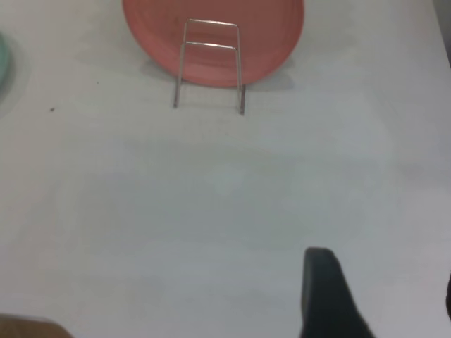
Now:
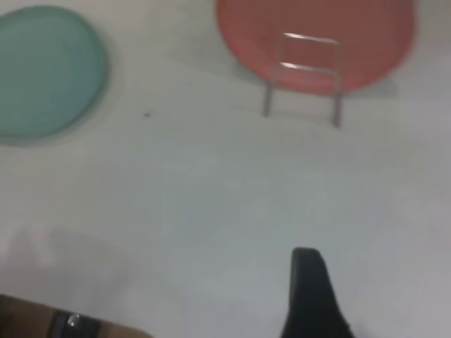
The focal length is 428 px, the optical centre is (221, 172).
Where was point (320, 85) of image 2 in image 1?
[224, 78]
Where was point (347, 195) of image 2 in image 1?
[256, 173]
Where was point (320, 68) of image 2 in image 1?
[223, 63]
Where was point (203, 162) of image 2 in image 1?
[113, 151]
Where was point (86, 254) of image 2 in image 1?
out of view
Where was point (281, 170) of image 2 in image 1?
[192, 155]
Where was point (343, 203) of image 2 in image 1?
[253, 181]
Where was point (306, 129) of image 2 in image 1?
[214, 118]
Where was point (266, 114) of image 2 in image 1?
[174, 106]
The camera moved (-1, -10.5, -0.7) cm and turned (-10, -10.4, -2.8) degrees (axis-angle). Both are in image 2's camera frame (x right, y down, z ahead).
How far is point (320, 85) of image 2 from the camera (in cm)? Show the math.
Same point in image 1: (224, 78)
Lens distortion: small
Corrected for the turn = (224, 78) rotated by (10, 10.4, 2.8) degrees = (312, -5)
Parallax in y = -5 − 85 = -90 px
Pixels from centre = -5 − 172 = -177 px
Depth = (focal length × move down − pixels from centre × move ahead) / parallax = (428 × (-10.5) − (-177) × (-0.7)) / (-90) = (-4494 − 123.9) / (-90) = -4617.9 / (-90) = 51.3 cm
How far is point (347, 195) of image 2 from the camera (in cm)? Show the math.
Same point in image 1: (256, 173)
Lens distortion: small
Corrected for the turn = (256, 173) rotated by (10, 10.4, 2.8) degrees = (339, 100)
Parallax in y = 100 − 195 = -95 px
Pixels from centre = 100 − 172 = -72 px
Depth = (focal length × move down − pixels from centre × move ahead) / parallax = (428 × (-10.5) − (-72) × (-0.7)) / (-95) = (-4494 − 50.4) / (-95) = -4544.4 / (-95) = 47.8 cm
